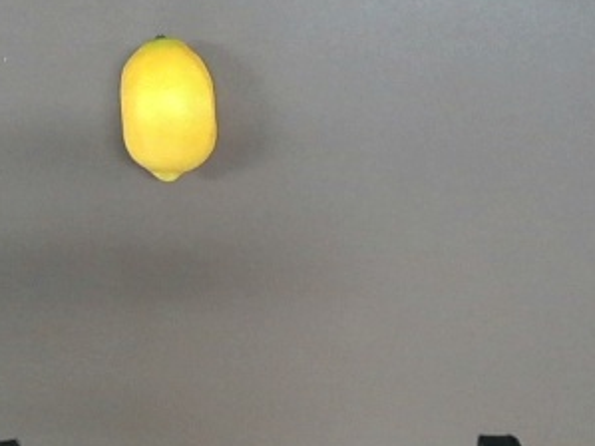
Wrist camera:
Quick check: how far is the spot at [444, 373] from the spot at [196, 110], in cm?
26.6 cm
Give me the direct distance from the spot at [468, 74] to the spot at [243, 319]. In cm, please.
23.4 cm
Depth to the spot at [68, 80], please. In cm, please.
52.1 cm
